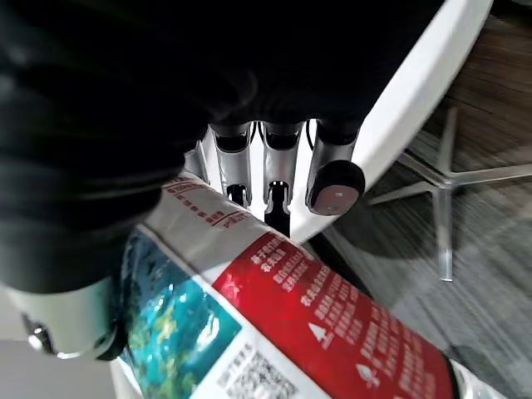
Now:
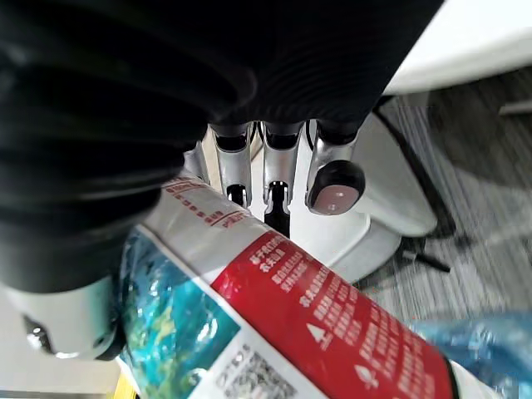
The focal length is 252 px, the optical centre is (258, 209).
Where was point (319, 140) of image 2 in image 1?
on the gripper
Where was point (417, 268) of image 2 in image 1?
hidden
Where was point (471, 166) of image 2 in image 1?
[372, 249]
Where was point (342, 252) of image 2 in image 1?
hidden
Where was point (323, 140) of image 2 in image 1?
on the gripper
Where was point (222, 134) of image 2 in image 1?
on the gripper
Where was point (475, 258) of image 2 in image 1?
hidden
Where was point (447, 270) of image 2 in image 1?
hidden
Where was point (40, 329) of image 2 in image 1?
on the gripper
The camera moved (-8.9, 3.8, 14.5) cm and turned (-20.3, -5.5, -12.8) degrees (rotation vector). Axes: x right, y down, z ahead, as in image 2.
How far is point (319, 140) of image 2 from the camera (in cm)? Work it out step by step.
Same point in image 1: it moves with the camera, so can't triangulate
Estimated depth ≈ 11.2 cm
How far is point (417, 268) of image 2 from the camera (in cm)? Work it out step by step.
Same point in image 1: hidden, so can't triangulate
Estimated depth ≈ 62.5 cm
